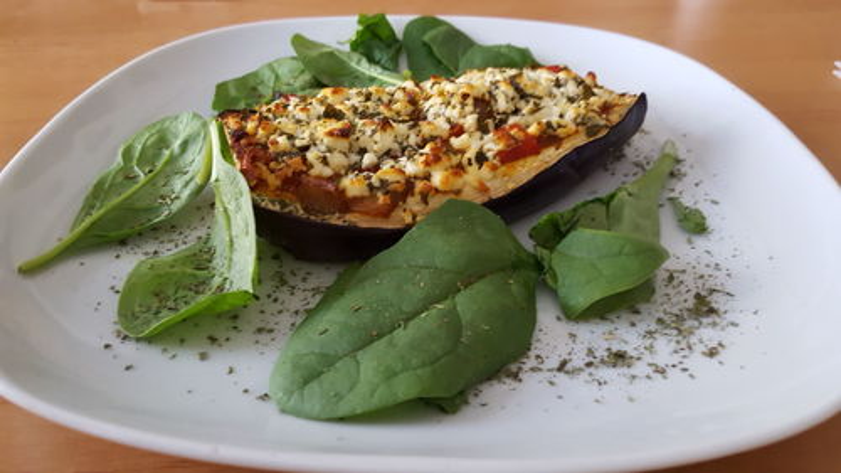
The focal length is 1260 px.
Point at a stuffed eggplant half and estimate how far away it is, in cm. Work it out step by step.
Position in the image: (421, 154)
Edges: (249, 184), (643, 113)
Span in the image = sqrt((643 - 249)**2 + (184 - 113)**2) = 400 px
Actual span ~ 13.6 cm
Depth = focal length * actual span / span in the image = 1260 * 13.6 / 400 = 42.8 cm
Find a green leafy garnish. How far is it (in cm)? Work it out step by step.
Position in the image: (414, 318)
Edges: (276, 399), (525, 251)
Span in the image = sqrt((525 - 276)**2 + (399 - 251)**2) = 290 px
Actual span ~ 8.5 cm
Depth = focal length * actual span / span in the image = 1260 * 8.5 / 290 = 36.9 cm
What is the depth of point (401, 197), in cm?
41.4
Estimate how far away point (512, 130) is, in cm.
43.1
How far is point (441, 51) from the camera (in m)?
0.518
